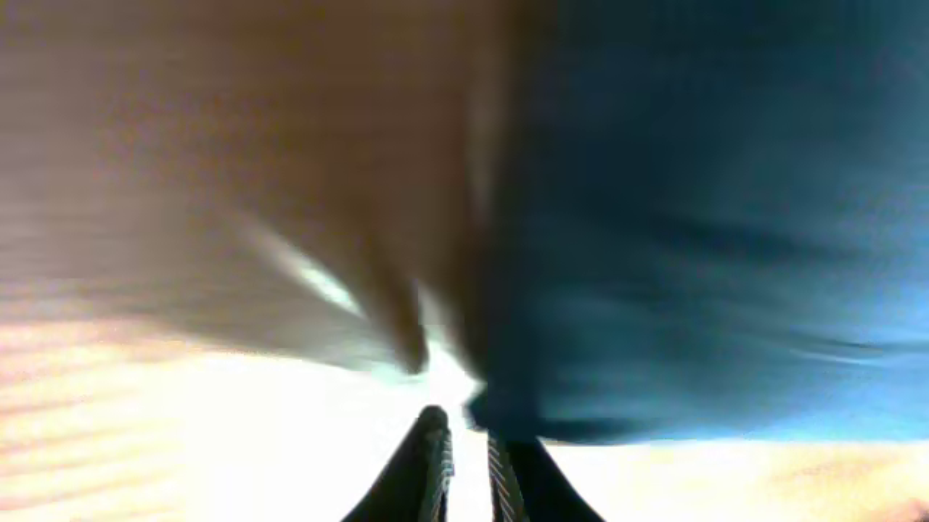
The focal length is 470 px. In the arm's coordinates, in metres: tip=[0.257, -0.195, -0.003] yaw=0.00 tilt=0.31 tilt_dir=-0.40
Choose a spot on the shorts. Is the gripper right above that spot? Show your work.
Shorts: pixel (697, 218)
Going straight down, the gripper lands at: (450, 390)
Error right in the image: about 0.050 m
Error up in the image: about 0.037 m
Image right, in the arm's axes = (cos(yaw), sin(yaw)) = (cos(0.00), sin(0.00)) = (1.000, 0.000)
Image up, in the arm's axes = (-sin(yaw), cos(yaw)) = (0.000, 1.000)
Move = error right * image right + error up * image up = 0.050 * (1.000, 0.000) + 0.037 * (0.000, 1.000) = (0.050, 0.037) m
Target = tip + move = (0.257, -0.195) + (0.050, 0.037) = (0.307, -0.158) m
Length of the move = sqrt(0.050^2 + 0.037^2) = 0.062 m
Lined up (within 0.02 m)? 0.062 >= 0.02, so no
